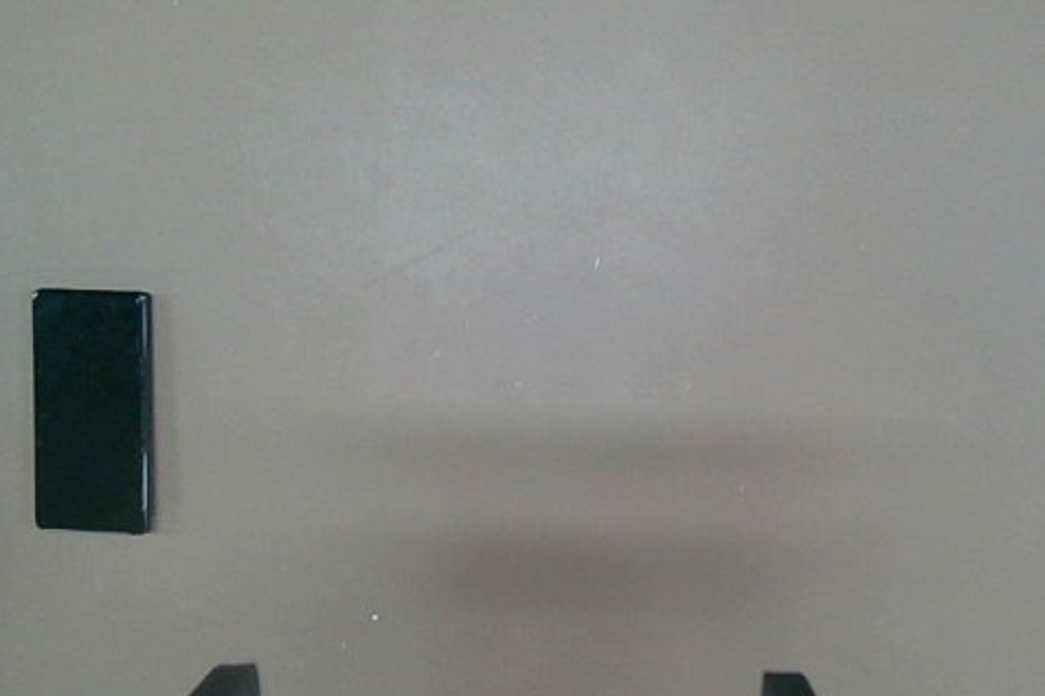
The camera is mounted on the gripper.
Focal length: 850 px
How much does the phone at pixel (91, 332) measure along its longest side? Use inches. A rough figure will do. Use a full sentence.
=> Lengthwise, the phone at pixel (91, 332) comes in at around 6 inches.
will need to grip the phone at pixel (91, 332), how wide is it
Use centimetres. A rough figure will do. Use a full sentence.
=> The true width of the phone at pixel (91, 332) is 7 centimetres.
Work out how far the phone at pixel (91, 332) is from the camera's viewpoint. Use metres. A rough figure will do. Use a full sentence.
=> The distance from the camera to the phone at pixel (91, 332) is 0.53 metres.
